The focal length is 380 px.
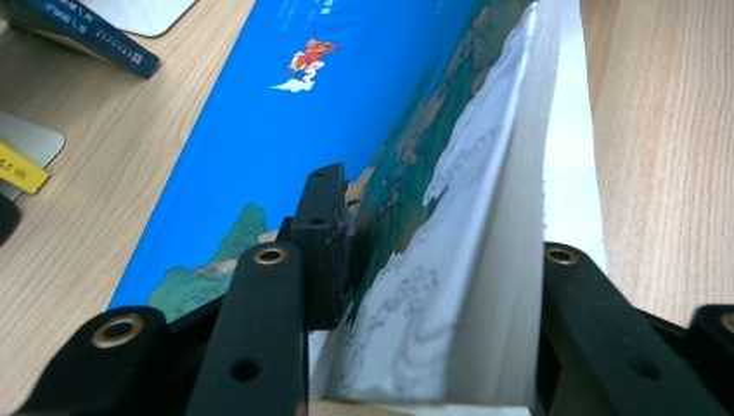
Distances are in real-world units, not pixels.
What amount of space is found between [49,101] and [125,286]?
0.520 ft

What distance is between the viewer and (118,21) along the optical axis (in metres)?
0.266

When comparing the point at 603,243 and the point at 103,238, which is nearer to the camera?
the point at 603,243

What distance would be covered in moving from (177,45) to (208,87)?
52 mm

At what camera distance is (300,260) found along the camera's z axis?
0.073m

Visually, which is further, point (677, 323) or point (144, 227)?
point (144, 227)

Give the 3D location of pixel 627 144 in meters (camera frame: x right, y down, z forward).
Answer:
(0.116, -0.028, 0.167)

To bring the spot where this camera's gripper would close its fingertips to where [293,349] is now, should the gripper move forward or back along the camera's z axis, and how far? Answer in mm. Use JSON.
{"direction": "back", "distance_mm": 60}

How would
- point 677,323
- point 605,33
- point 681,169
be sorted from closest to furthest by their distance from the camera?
1. point 677,323
2. point 681,169
3. point 605,33

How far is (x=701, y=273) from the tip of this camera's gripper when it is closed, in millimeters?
120

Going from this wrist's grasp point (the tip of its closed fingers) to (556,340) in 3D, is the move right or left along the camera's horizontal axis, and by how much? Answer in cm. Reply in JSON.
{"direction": "right", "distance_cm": 1.9}

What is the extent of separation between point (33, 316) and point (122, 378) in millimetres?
172

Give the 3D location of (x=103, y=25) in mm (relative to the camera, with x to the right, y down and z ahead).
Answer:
(-142, -99, 201)

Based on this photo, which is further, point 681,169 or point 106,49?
point 106,49

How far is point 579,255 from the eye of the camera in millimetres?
74

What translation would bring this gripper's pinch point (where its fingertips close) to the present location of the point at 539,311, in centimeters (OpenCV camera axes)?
(1.9, 1.5, -4.9)

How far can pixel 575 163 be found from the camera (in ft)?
0.523

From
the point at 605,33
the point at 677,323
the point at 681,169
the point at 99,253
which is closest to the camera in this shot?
the point at 677,323

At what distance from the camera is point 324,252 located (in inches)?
3.10

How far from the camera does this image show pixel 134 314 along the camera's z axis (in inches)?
2.34

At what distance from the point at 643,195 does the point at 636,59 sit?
0.080 metres

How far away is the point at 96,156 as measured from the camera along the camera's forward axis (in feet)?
0.687

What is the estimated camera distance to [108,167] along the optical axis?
205 mm

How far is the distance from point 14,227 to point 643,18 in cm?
35.0

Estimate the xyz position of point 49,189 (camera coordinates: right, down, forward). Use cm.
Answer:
(-17.3, -1.0, 20.3)

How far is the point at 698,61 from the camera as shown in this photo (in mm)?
183

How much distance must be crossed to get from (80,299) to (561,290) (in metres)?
0.197
